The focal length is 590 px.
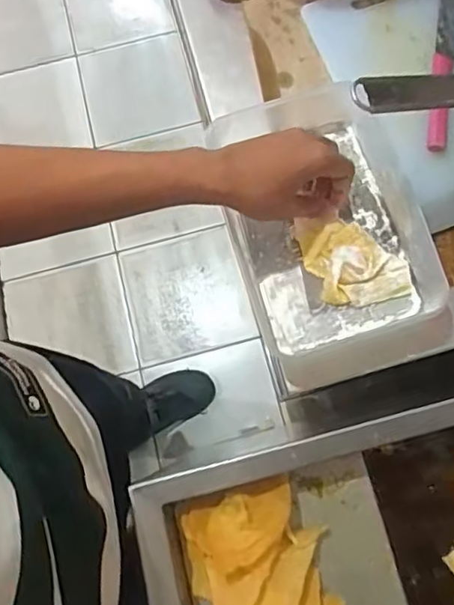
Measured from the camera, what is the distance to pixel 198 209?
1.528 m

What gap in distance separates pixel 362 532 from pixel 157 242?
1.049 metres

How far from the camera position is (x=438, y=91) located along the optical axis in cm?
41.8

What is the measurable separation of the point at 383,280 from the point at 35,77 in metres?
1.530

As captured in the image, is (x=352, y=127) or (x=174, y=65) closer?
(x=352, y=127)

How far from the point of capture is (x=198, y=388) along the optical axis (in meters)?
1.431

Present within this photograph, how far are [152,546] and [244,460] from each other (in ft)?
0.365

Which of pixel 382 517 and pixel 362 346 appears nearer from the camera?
pixel 362 346

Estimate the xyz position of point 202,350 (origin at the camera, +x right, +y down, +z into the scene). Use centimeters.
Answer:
(-5.9, 11.3, 148.3)

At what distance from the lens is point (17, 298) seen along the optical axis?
1525 millimetres

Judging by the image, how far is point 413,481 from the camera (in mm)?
637

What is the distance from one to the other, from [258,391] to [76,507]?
102.6cm

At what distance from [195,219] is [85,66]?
2.135 ft

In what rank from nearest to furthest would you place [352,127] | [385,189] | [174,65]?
[385,189] → [352,127] → [174,65]

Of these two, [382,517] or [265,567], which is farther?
[382,517]

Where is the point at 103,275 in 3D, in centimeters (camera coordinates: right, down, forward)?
(-32.1, -7.7, 153.5)

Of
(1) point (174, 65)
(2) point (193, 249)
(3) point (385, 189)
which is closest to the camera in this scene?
(3) point (385, 189)

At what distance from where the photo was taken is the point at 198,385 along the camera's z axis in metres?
1.437

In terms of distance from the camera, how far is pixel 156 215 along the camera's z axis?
154.3 centimetres

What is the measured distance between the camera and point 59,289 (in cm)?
152.9

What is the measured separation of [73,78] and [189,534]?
154.4 cm

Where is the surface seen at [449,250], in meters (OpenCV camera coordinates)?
(0.221, -0.053, 0.574)

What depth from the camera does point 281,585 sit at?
566mm
